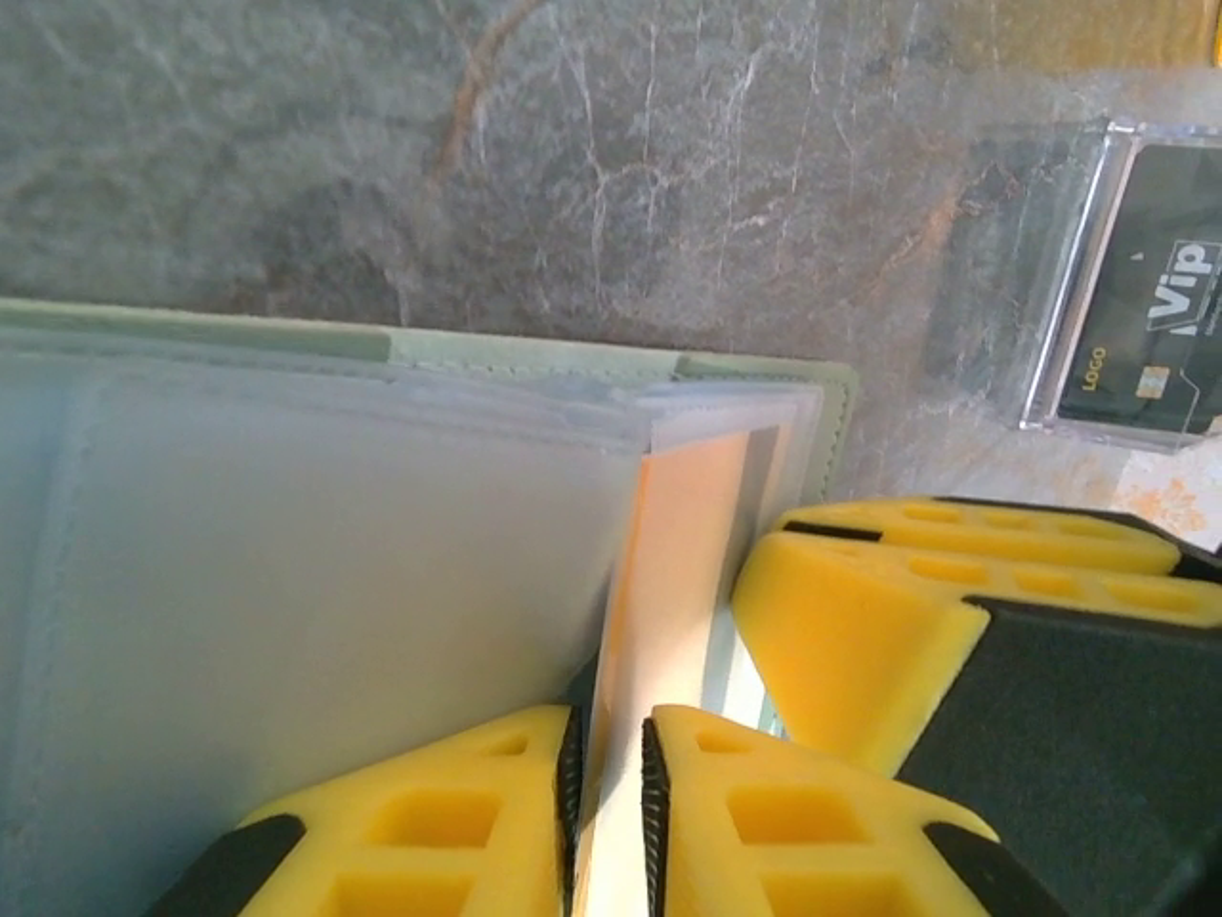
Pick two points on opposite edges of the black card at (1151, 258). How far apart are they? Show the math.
Actual size ≈ 9.2 cm
Opposite edges: (1138, 426), (1161, 146)
Size in the image = √((1161 − 1138)² + (426 − 146)²) = 281 px
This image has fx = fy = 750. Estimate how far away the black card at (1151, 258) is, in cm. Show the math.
Distance from the camera = focal length × actual size / size in the image = 750 × 9.2 / 281 = 24.6 cm
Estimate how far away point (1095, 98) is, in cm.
21.8
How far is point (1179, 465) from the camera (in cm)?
60.7
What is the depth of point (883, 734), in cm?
9.4
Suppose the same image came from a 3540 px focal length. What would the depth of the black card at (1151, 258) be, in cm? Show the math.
Distance from the camera = focal length × actual size / size in the image = 3540 × 9.2 / 281 = 115.9 cm
